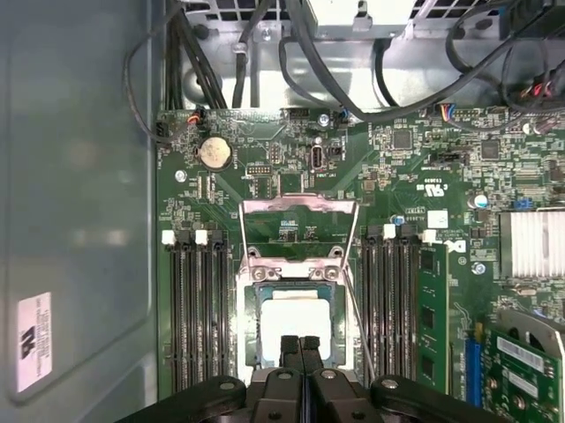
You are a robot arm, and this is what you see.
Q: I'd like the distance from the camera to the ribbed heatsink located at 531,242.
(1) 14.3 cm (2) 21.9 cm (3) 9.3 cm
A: 2
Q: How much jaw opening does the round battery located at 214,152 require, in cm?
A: 2.0 cm.
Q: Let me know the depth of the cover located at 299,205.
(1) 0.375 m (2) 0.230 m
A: 2
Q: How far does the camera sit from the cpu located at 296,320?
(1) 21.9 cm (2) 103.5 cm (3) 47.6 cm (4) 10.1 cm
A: 1
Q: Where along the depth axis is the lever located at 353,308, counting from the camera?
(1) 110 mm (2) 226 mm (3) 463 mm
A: 2
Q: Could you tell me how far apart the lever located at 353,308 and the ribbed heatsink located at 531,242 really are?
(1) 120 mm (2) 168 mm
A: 1
